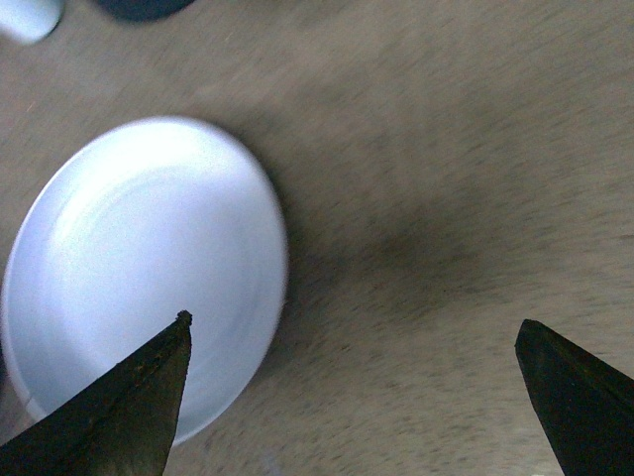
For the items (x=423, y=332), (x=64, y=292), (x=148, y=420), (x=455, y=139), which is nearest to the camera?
(x=148, y=420)

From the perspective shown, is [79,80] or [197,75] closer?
[197,75]

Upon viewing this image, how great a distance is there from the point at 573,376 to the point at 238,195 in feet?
0.756

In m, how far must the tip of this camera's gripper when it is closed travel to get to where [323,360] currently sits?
0.151

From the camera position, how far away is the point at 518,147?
0.241 meters

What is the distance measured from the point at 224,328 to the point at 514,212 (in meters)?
0.193

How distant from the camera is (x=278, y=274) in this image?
0.246 metres

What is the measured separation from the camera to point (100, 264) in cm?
29.8

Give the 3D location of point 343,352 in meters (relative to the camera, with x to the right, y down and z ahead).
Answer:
(0.016, 0.067, 0.241)

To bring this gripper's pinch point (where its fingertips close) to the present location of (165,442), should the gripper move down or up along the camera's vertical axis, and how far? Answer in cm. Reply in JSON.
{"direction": "down", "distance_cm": 2.3}

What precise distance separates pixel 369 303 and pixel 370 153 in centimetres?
10.1

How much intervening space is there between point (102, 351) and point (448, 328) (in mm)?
237

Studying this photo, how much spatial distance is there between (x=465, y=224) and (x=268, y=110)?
0.165m

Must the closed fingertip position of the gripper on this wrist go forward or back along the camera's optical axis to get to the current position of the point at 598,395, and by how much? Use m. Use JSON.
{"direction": "back", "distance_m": 0.027}

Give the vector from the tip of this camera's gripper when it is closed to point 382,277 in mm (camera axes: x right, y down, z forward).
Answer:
(33, -1, 144)

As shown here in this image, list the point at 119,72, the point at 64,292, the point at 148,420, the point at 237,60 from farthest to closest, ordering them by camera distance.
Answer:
1. the point at 119,72
2. the point at 237,60
3. the point at 64,292
4. the point at 148,420

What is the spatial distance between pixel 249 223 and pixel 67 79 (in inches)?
10.16

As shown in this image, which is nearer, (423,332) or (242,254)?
(423,332)

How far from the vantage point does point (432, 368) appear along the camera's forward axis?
0.741 ft

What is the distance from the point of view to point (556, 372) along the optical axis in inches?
3.34

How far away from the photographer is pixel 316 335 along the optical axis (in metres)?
0.248

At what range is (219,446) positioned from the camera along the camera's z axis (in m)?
0.249

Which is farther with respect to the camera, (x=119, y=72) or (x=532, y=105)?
(x=119, y=72)

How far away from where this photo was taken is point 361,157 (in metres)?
0.267

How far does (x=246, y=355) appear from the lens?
0.765 ft

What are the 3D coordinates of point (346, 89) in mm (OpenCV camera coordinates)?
(21, -110, 283)

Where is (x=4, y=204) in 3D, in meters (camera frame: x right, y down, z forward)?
(-0.285, -0.035, 0.356)
